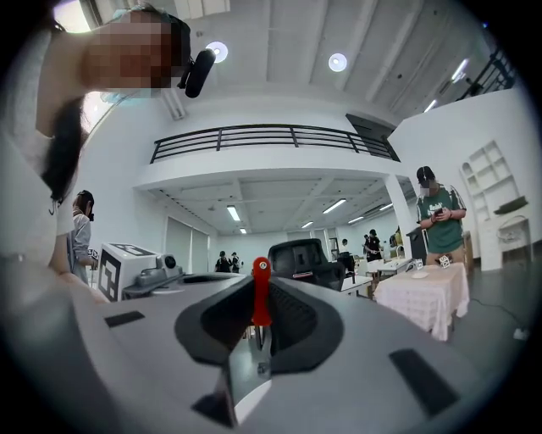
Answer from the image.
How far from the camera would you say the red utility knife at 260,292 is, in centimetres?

10 centimetres

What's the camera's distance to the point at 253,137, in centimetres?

231 centimetres

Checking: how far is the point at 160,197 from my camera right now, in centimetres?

247 centimetres

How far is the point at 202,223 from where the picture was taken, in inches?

187 inches

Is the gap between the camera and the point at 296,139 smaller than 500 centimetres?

yes

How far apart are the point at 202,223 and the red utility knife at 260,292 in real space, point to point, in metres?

5.24 metres

